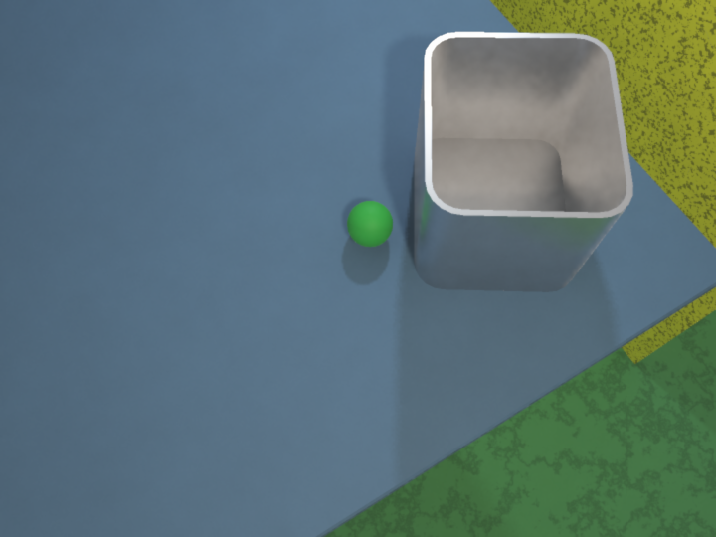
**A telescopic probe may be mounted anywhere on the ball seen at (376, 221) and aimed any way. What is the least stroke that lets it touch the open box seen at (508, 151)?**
0.019m

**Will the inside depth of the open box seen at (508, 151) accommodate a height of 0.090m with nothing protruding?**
yes

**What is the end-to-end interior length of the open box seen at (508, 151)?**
0.148m

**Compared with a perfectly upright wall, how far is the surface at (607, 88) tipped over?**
1 degree

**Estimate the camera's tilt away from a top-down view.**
23 degrees

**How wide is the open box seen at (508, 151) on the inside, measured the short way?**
0.131m

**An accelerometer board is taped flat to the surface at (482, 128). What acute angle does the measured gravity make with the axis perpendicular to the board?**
90 degrees

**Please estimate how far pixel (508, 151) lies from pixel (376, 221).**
0.157m

